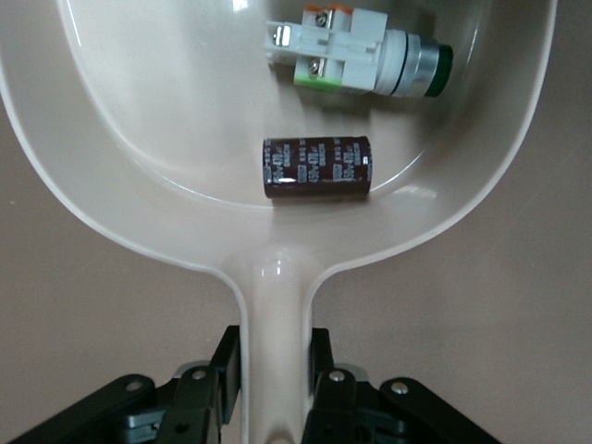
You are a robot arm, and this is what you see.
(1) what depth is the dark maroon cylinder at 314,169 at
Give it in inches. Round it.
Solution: Roughly 7 in from the viewpoint.
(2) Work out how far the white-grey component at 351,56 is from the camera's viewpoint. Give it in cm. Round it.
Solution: I'd estimate 16 cm.
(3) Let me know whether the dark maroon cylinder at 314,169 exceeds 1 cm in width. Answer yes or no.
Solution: Yes.
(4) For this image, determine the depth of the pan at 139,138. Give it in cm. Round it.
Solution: The depth is 18 cm.
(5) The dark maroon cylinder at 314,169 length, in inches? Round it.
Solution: That's around 2 in.
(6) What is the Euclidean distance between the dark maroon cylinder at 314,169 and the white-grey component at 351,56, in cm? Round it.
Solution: Close to 5 cm.
